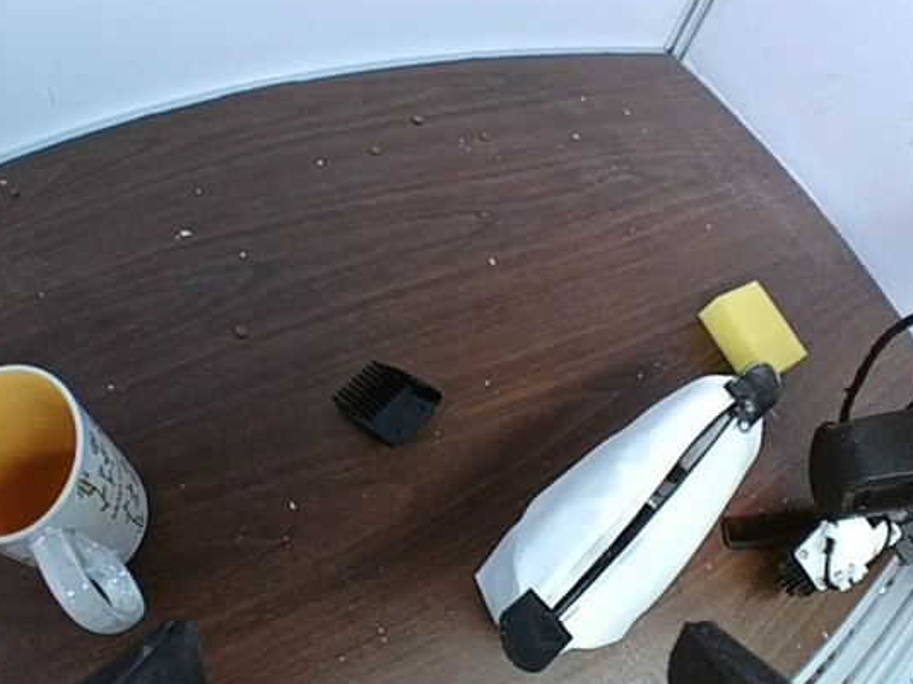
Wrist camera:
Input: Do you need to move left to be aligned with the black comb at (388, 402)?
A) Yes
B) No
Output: A
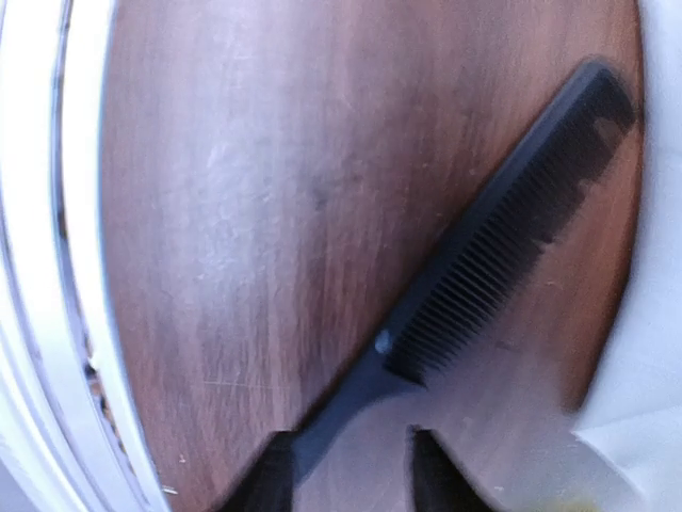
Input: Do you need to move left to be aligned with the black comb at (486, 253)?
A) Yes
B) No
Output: B
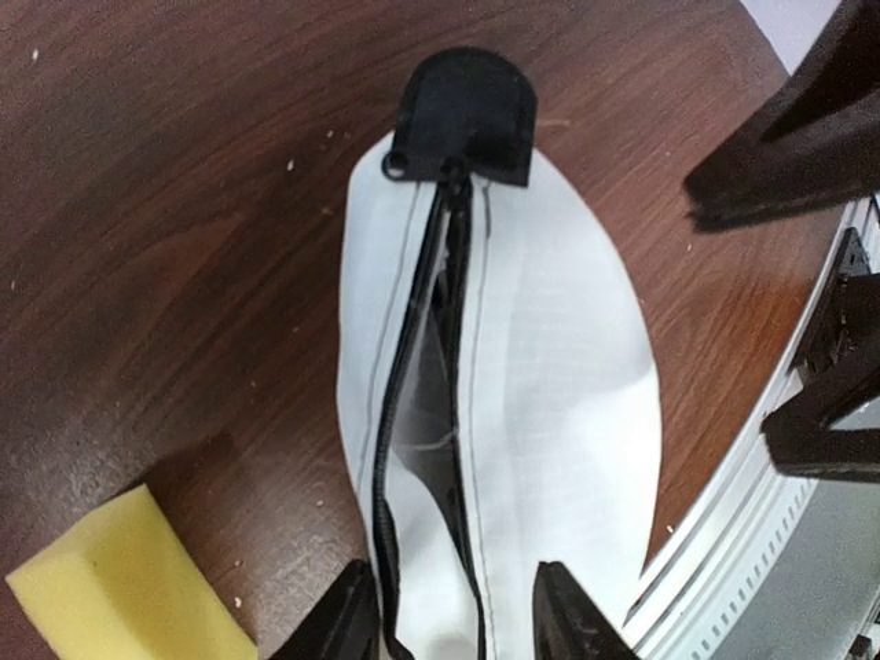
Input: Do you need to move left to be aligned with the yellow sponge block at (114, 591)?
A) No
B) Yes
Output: B
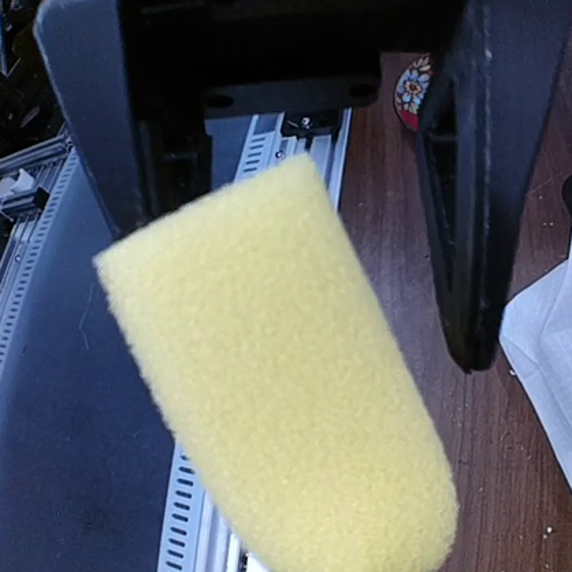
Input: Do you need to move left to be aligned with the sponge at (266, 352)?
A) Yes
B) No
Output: A
